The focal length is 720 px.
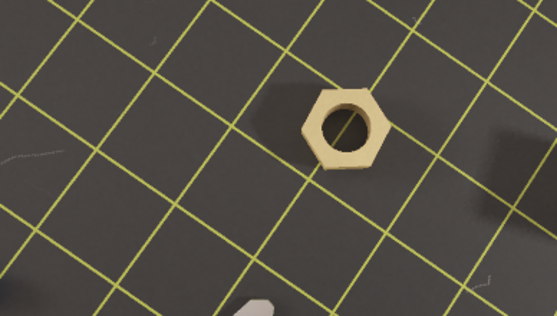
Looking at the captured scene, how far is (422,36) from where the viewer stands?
18.8cm

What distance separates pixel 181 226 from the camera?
186mm

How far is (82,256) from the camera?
0.187m

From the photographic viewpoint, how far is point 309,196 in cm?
18.6

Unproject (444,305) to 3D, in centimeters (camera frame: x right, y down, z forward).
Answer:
(4.2, 3.8, 18.2)

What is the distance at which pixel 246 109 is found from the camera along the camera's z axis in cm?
18.8

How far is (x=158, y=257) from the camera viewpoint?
7.33 inches

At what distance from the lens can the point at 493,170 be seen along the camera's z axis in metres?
0.184

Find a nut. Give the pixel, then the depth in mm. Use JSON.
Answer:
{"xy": [353, 104], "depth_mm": 177}

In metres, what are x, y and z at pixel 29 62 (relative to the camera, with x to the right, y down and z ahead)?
(-0.063, -0.025, 0.191)

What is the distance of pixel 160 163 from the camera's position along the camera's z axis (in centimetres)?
18.8
